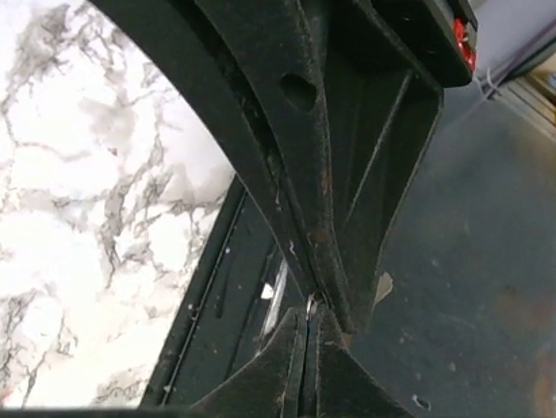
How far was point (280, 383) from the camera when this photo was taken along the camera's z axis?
0.09 m

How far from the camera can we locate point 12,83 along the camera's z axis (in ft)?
1.59

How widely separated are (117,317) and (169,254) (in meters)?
0.07

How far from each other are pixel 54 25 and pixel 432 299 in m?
0.48

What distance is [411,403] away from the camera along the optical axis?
53.6 cm

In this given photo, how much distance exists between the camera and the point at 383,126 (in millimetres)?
146

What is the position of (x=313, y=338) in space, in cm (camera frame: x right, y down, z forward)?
(0.8, 2.9, 11.7)

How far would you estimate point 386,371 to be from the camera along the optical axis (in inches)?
21.18

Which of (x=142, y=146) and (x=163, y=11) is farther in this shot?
(x=142, y=146)

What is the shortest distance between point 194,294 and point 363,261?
0.34m

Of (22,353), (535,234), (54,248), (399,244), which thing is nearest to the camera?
(22,353)

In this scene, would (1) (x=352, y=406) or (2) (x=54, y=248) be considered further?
(2) (x=54, y=248)

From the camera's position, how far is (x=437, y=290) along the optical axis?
2.025 ft

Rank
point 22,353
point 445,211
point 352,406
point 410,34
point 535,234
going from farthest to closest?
point 535,234 > point 445,211 > point 22,353 > point 410,34 > point 352,406

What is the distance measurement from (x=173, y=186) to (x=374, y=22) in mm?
406

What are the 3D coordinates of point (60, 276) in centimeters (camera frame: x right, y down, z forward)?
(-17.1, 5.5, 43.6)

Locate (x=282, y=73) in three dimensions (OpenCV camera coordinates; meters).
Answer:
(0.001, -0.029, 0.116)

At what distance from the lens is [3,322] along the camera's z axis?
0.40 m

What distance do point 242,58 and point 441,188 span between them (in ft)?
2.02

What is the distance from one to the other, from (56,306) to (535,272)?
614 millimetres

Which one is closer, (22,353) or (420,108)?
(420,108)

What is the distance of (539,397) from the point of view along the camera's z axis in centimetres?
62.9

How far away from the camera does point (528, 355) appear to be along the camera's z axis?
649 mm
